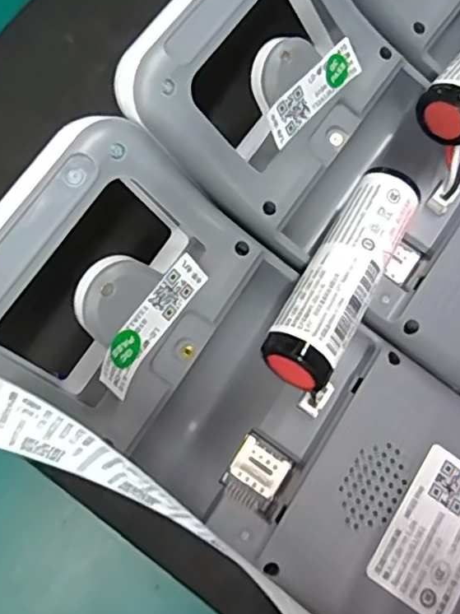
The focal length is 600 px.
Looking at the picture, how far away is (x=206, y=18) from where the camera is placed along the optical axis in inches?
5.84

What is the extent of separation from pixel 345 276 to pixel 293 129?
0.044 metres

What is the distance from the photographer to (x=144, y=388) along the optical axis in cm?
16.5

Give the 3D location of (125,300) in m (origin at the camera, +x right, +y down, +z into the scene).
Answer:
(-0.026, -0.002, 0.149)

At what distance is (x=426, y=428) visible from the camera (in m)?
0.179

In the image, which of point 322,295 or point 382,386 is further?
point 382,386

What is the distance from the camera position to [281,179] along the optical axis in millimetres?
172

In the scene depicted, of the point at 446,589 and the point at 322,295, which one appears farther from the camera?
the point at 446,589

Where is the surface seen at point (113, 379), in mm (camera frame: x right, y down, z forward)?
(-29, 17, 152)

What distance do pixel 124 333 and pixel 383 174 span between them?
85mm

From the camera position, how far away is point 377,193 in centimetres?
16.8

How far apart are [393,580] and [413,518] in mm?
16

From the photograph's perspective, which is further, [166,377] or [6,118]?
[6,118]

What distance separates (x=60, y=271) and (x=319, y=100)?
10.8cm

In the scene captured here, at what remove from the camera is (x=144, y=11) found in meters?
0.208

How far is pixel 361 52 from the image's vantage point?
17.5 cm

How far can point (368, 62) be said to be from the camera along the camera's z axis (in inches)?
6.96

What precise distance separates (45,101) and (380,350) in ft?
0.454

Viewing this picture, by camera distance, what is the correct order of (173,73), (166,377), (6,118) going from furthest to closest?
1. (6,118)
2. (166,377)
3. (173,73)

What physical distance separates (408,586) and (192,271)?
10.1 centimetres

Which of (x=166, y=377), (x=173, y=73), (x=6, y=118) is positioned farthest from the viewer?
(x=6, y=118)

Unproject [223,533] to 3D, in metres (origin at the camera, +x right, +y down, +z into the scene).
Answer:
(-0.002, 0.058, 0.172)

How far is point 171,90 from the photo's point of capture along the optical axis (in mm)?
149
